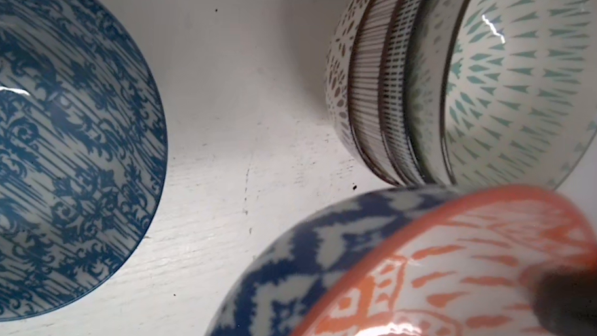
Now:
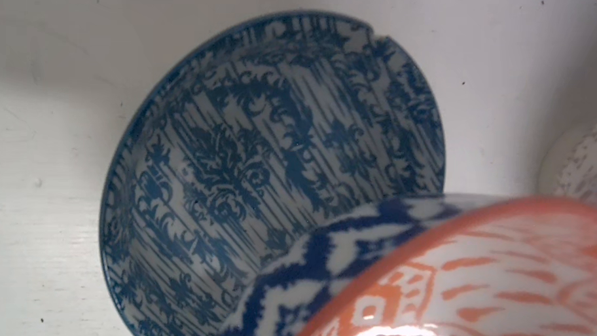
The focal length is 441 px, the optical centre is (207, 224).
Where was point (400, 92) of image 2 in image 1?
[83, 15]
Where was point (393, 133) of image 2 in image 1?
[108, 58]
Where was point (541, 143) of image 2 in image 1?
[316, 52]
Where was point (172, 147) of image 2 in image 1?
out of view
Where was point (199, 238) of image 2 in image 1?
out of view
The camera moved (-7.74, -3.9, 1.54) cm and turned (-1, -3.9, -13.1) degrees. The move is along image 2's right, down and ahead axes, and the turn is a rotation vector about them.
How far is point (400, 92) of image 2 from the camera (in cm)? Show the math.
Same point in image 1: (83, 15)
Lens distortion: small, but non-square pixels can throw off triangulation
Estimated depth ~ 14.1 cm
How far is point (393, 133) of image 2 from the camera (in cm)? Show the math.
Same point in image 1: (108, 58)
Lens distortion: small, but non-square pixels can throw off triangulation
Estimated depth ~ 15.5 cm
